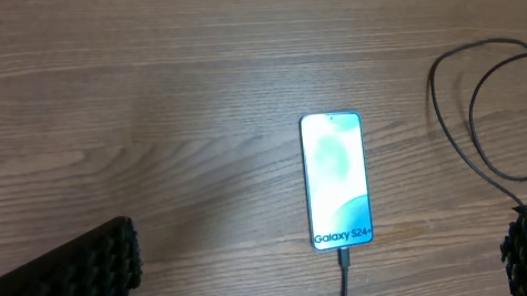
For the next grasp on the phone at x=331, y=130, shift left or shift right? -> Looks like right.
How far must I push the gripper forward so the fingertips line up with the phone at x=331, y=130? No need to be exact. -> The phone at x=331, y=130 is 31 cm ahead.
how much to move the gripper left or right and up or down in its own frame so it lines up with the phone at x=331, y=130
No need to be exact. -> Move the gripper 2 cm right and 14 cm down.
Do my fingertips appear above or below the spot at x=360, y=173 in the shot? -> The fingertips appear below the spot at x=360, y=173 in the shot.
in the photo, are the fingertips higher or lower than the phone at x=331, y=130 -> The fingertips are lower in the photo.
